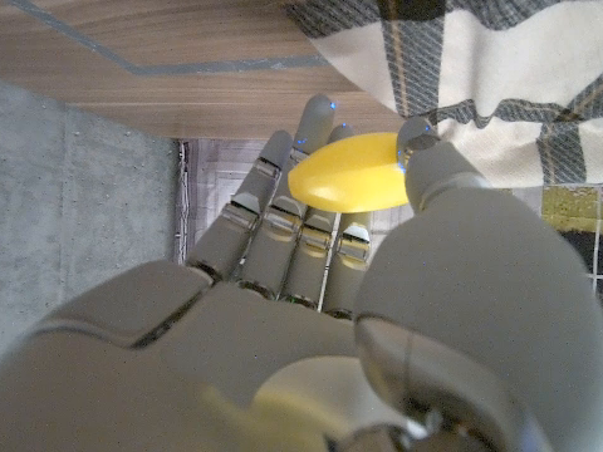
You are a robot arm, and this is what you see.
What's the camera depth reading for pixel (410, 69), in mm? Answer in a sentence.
Pixel (410, 69) lies at roughly 223 millimetres from the camera.

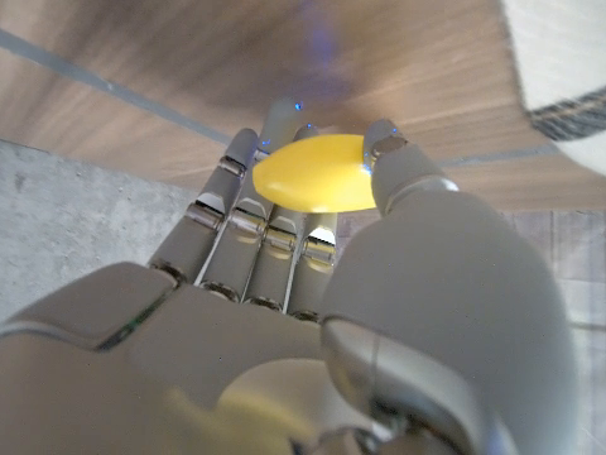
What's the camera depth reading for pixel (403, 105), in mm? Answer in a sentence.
Pixel (403, 105) lies at roughly 166 millimetres from the camera.

